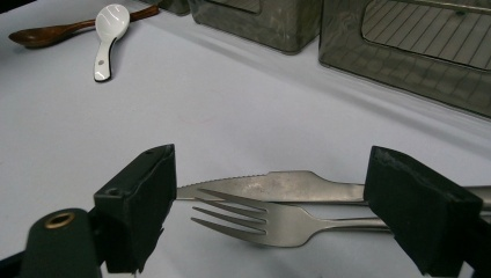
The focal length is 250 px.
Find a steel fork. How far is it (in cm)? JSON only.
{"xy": [284, 226], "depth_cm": 13.3}
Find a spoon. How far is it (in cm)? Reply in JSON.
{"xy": [43, 37], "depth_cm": 31.0}
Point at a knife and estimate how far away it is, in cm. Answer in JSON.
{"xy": [288, 187], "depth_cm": 14.7}
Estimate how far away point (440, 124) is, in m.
0.159
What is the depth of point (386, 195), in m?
0.081
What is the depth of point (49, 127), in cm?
21.7
